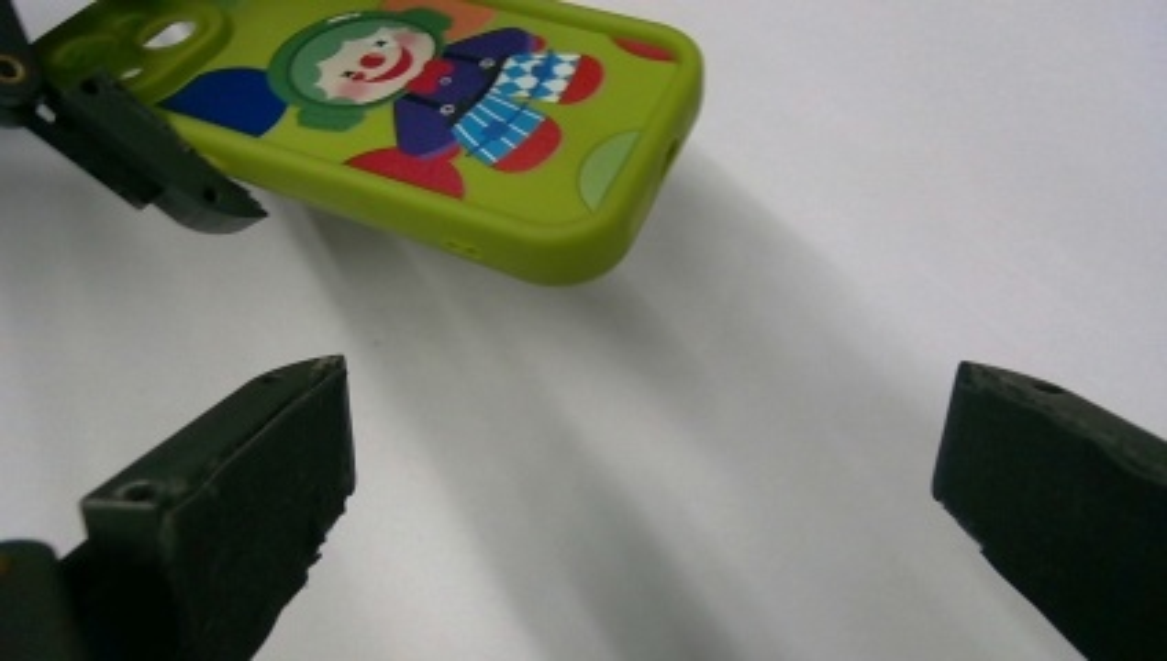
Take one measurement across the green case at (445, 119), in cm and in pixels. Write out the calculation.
Actual span ≈ 14.5 cm
Edge pixels: (53, 32), (668, 169)
Apparent span = sqrt((668 - 53)^2 + (169 - 32)^2) = 630 px
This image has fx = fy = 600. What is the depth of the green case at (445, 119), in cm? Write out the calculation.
Distance from the camera = focal length * actual span / apparent span = 600 * 14.5 / 630 = 13.8 cm
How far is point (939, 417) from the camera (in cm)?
16.1
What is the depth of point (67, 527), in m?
0.172
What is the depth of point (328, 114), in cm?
13.3
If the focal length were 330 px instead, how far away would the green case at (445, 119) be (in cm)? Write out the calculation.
Distance from the camera = focal length * actual span / apparent span = 330 * 14.5 / 630 = 7.6 cm
